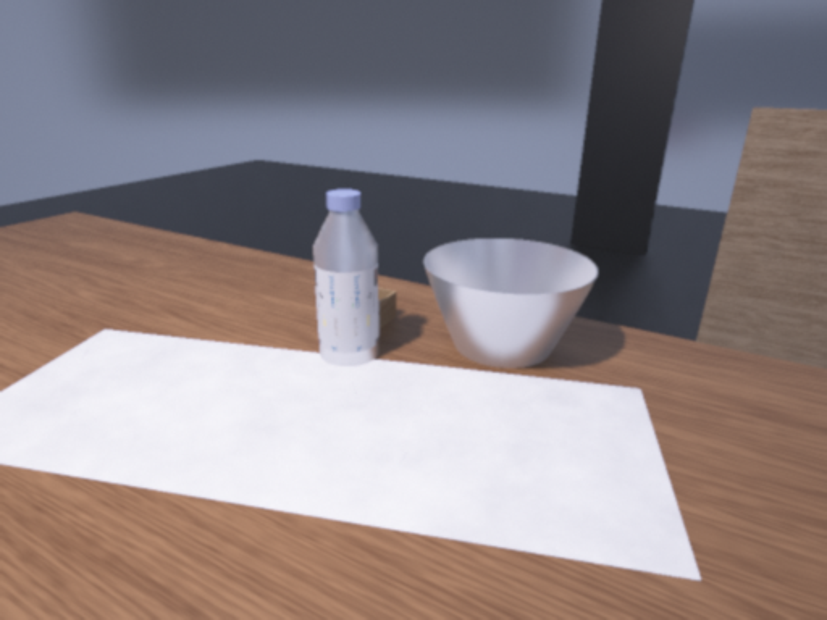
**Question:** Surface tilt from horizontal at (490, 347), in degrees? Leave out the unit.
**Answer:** 68

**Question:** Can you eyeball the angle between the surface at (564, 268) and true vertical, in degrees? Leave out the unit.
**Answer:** 19

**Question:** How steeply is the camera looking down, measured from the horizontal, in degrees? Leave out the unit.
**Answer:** 24

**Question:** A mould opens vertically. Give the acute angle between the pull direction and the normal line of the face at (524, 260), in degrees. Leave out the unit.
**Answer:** 71

